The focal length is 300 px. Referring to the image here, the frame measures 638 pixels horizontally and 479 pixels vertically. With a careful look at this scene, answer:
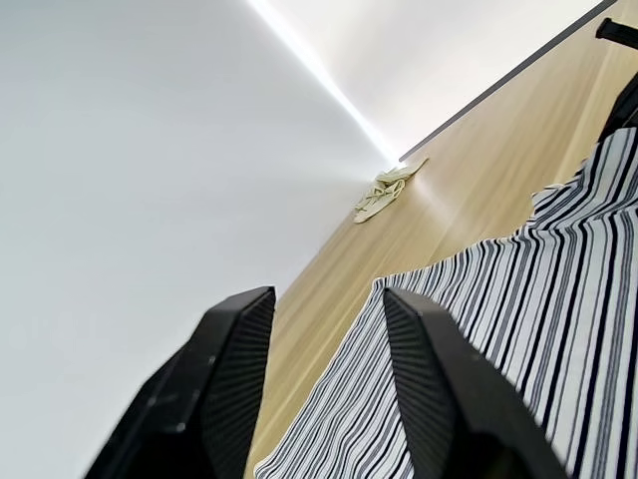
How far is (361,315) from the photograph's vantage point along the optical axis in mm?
440

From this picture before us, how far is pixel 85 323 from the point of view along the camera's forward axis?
1.930ft

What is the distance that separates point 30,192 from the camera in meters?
0.580

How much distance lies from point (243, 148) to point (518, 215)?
66.4 cm

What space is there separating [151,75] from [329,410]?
0.809 meters

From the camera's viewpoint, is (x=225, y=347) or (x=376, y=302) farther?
(x=376, y=302)

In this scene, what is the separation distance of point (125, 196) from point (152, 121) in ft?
0.618

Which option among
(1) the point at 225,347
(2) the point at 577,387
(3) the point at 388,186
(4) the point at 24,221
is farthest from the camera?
(3) the point at 388,186

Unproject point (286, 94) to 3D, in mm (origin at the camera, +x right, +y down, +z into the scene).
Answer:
(-102, -462, 849)

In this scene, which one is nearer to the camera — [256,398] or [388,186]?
[256,398]

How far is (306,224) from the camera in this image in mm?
833

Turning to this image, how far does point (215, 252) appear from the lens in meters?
0.722

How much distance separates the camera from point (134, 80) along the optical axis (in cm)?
68.5

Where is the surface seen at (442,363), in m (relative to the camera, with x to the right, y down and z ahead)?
(0.024, 0.021, 0.062)

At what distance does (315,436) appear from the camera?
32.5 cm

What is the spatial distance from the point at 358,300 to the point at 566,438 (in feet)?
1.101

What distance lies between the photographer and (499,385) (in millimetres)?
58

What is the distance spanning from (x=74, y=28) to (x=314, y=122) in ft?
1.896

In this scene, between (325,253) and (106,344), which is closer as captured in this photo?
(106,344)

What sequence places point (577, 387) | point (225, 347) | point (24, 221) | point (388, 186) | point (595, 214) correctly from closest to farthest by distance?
point (225, 347), point (577, 387), point (595, 214), point (24, 221), point (388, 186)

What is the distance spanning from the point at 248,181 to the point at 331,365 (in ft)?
1.794

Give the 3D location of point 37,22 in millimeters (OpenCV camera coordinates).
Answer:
(-607, -502, 615)

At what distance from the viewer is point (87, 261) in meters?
0.604
